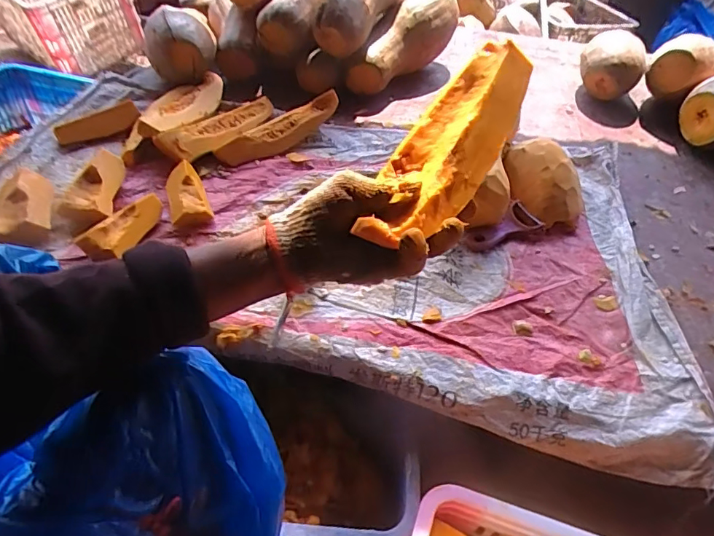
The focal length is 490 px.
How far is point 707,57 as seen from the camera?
3.132ft

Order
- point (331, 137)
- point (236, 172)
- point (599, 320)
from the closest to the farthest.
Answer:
point (599, 320), point (236, 172), point (331, 137)

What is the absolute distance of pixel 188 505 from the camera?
36.1cm

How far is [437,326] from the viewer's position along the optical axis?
24.07 inches

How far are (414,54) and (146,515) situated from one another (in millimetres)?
980

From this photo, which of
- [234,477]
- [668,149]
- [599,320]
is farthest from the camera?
[668,149]

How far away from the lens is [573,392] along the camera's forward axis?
1.847ft

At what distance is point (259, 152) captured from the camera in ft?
2.626

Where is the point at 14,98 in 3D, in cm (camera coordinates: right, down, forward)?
(-76.1, -37.6, 109.9)

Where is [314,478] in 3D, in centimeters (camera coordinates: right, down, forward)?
(-5.5, 27.0, 63.7)

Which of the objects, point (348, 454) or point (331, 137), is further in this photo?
point (331, 137)

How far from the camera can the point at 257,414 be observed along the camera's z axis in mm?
410

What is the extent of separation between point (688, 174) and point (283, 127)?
0.723 meters

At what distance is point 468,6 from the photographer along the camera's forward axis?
1598 mm

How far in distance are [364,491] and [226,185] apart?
1.564 feet

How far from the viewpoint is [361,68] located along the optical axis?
3.169 feet

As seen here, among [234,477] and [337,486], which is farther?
[337,486]

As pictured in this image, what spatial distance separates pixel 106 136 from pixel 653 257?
2.882 feet

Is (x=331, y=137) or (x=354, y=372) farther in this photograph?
(x=331, y=137)

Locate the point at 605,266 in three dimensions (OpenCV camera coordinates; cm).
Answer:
(35.7, -0.2, 71.3)

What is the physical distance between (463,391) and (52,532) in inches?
15.77

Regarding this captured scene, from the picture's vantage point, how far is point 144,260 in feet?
1.173

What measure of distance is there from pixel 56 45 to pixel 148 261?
4.716 feet
